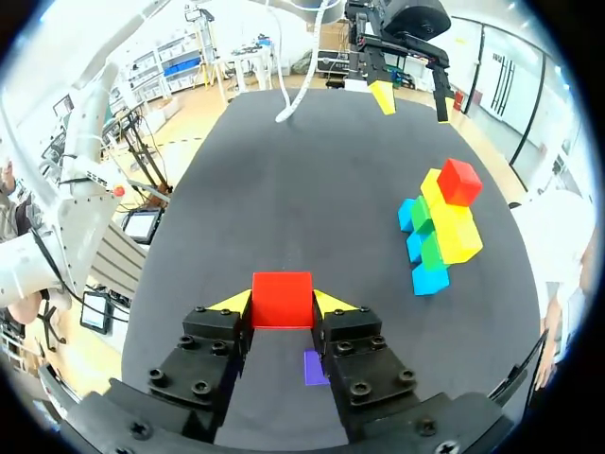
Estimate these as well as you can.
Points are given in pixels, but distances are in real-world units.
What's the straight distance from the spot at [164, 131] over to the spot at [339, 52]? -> About 3.056 metres.
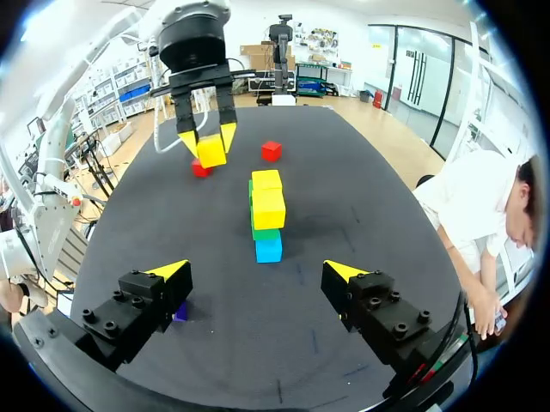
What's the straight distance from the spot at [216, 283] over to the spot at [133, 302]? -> About 0.163 metres.
